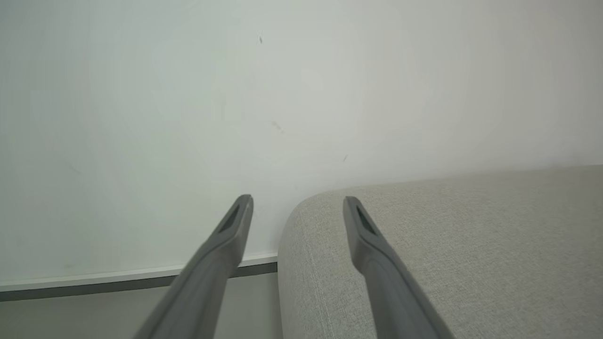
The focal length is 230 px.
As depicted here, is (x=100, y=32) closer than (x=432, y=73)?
Yes

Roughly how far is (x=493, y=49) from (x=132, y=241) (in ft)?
3.15

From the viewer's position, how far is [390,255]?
0.242 ft

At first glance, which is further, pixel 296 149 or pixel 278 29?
pixel 296 149

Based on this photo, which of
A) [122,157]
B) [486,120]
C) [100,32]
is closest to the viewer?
[100,32]

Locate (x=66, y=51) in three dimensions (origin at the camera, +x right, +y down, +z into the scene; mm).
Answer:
(-400, -236, 368)

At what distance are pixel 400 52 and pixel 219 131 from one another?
16.01 inches

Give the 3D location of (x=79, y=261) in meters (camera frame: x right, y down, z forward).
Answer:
(-0.568, 0.190, 0.568)

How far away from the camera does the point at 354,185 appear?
1.959 feet

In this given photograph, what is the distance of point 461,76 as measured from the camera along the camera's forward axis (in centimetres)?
49.7

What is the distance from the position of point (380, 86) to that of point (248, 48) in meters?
0.28

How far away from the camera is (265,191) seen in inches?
22.16

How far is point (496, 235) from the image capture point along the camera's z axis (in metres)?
0.28

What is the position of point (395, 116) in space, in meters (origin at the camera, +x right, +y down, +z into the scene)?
(0.220, -0.165, 0.523)

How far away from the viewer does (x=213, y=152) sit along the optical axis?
496 mm

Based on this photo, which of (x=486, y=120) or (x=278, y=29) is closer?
(x=278, y=29)

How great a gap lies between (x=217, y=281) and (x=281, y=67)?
45.2 centimetres

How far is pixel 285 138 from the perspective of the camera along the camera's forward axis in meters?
0.51

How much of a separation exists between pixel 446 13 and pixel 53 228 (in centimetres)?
97.8

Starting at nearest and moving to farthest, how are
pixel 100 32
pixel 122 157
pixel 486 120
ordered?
1. pixel 100 32
2. pixel 122 157
3. pixel 486 120

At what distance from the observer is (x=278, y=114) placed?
48.0cm

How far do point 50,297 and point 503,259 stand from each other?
3.282 ft

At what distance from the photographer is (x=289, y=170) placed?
0.55 metres
